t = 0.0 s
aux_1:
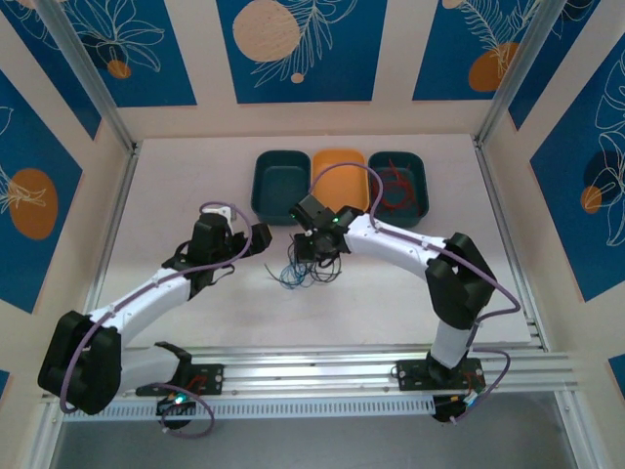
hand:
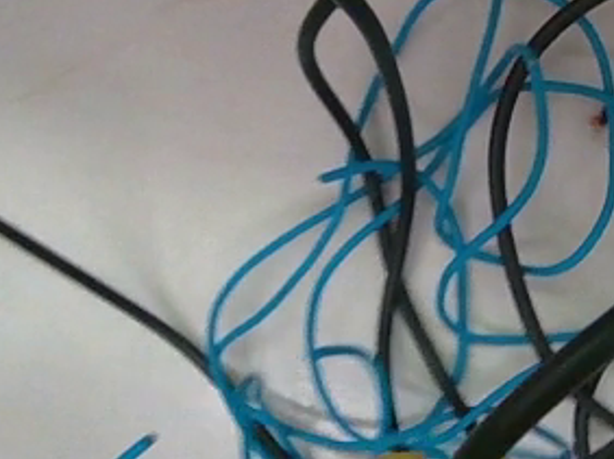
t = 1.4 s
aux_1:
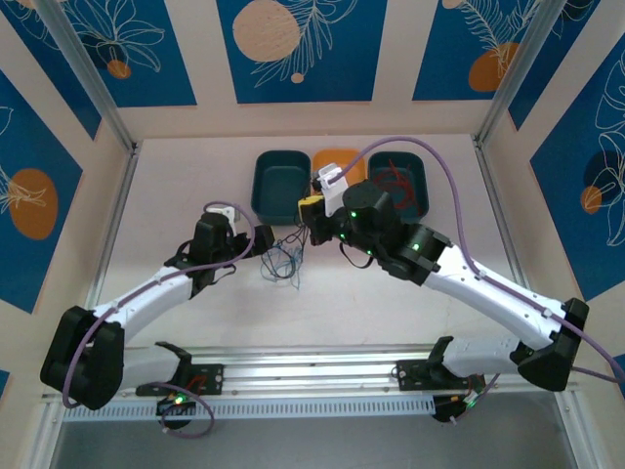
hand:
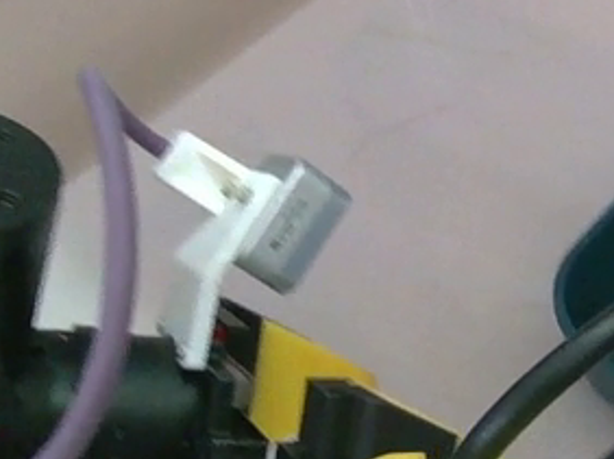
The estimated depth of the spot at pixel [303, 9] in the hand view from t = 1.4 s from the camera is 29.9 inches.
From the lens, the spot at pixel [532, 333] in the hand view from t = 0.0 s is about 6.5 inches away.
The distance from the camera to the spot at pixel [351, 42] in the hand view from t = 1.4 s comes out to 27.8 inches.
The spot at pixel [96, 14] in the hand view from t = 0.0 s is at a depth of 7.7 inches.
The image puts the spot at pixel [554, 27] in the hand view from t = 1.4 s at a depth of 25.4 inches.
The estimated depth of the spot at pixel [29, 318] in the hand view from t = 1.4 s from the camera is 9.6 inches.
